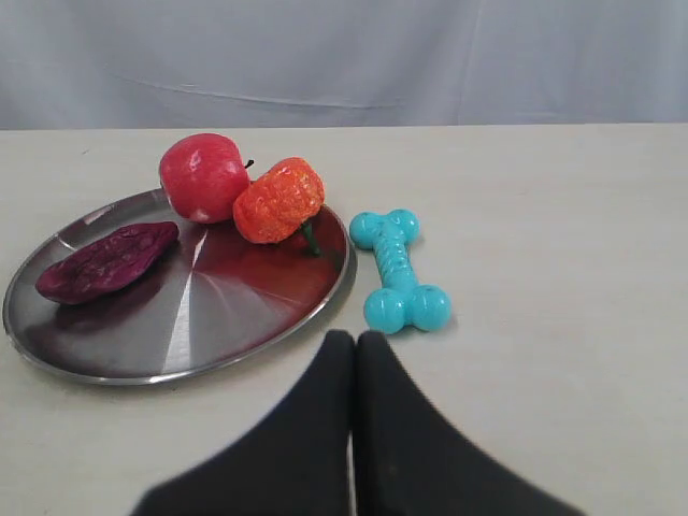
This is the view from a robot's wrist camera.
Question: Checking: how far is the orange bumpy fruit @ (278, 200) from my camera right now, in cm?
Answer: Depth: 43.7 centimetres.

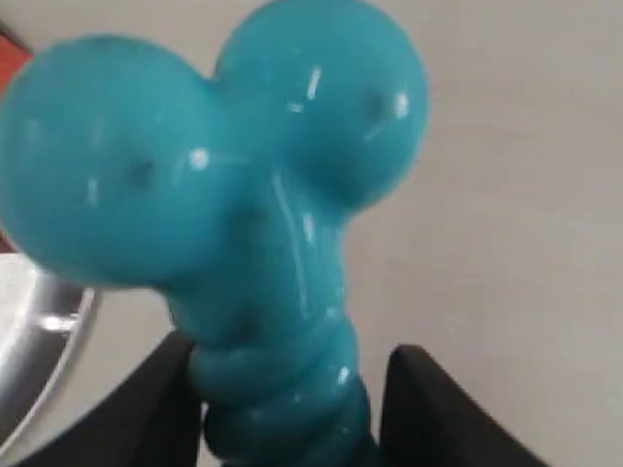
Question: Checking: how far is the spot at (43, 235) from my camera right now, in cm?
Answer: Depth: 8.0 centimetres.

